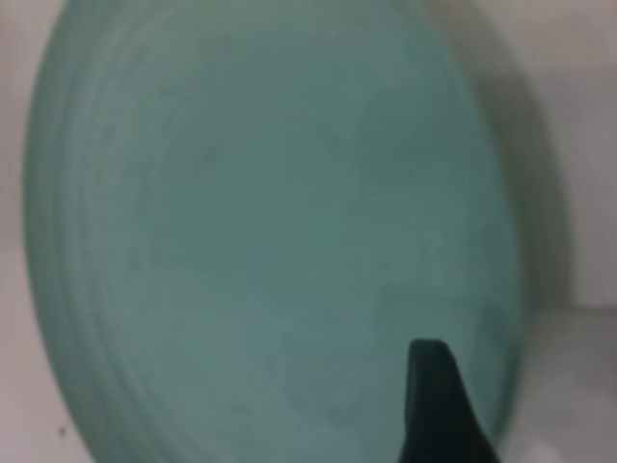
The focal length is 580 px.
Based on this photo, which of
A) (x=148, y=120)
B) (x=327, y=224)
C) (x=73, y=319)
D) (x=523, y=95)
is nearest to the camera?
(x=523, y=95)

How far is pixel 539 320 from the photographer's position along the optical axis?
0.134m

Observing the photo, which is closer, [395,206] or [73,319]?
[395,206]

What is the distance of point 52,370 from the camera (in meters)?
0.274

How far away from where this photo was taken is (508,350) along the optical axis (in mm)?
140

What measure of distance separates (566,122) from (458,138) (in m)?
0.025

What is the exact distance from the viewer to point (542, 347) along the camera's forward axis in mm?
135

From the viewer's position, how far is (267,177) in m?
0.181

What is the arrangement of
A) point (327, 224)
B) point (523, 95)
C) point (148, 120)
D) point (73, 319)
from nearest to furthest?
1. point (523, 95)
2. point (327, 224)
3. point (148, 120)
4. point (73, 319)

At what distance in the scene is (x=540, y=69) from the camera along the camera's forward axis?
128 mm

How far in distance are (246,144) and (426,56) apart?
0.064m

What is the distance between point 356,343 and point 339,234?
1.23 inches

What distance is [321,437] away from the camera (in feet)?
0.581

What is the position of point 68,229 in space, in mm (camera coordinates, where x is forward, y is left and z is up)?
(254, 101, 3)

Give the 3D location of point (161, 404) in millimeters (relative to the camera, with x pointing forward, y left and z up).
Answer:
(224, 54, -64)

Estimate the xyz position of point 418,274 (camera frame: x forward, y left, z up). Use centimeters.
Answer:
(15.2, -3.0, -1.0)

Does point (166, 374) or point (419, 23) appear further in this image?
point (166, 374)

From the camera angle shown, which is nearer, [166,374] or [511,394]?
[511,394]

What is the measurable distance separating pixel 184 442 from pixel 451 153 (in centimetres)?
14.5

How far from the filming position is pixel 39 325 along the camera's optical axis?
27.8cm

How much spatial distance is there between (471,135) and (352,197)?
3.7 centimetres

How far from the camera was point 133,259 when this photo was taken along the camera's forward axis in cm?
22.7

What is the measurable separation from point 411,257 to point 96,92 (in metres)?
0.149
